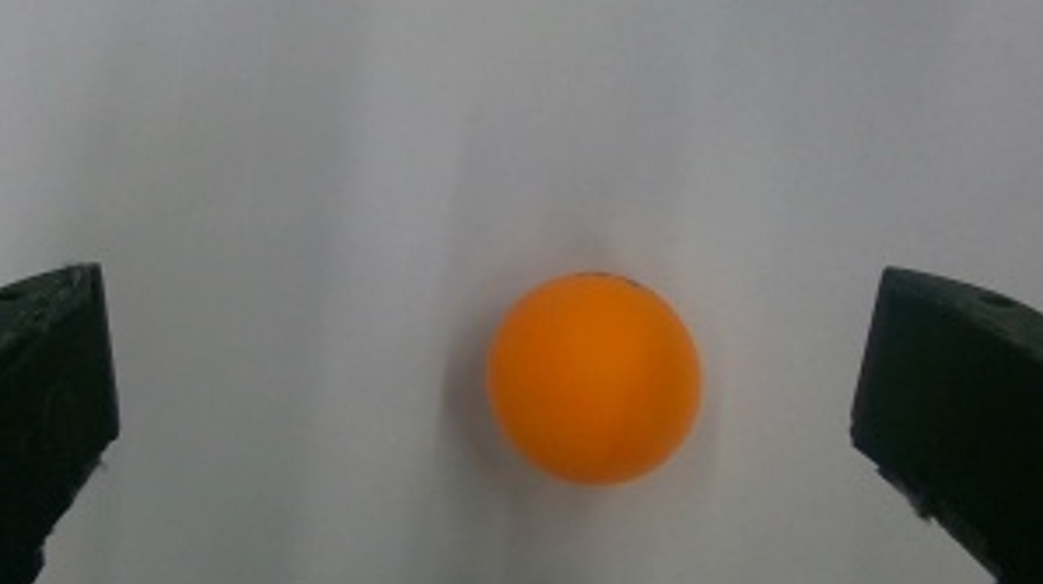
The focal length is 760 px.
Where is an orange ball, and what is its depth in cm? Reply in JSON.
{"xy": [593, 361], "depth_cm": 13.3}
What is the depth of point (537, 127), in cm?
18.0
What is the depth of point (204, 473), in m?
0.179
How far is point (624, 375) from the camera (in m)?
0.133
